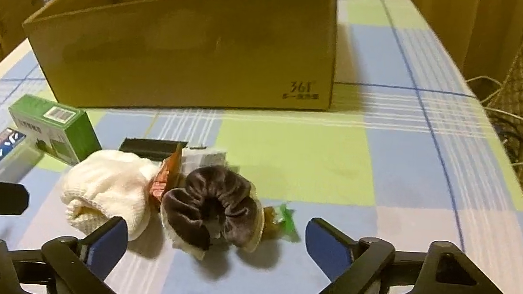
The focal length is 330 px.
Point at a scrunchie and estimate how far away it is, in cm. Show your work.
Position in the image: (215, 195)
Opposite edges: (161, 219), (260, 204)
Size in the image = √((260 − 161)² + (219 − 204)²) = 100 px
Real size ≈ 6.2 cm
Depth = focal length × real size ÷ size in the image = 330 × 6.2 ÷ 100 = 20.5 cm
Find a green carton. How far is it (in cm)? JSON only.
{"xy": [61, 131], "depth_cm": 27.8}
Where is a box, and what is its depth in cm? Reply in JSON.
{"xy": [235, 27], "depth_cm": 28.2}
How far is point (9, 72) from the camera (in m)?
0.519
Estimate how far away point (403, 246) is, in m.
0.209
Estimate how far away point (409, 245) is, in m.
0.208
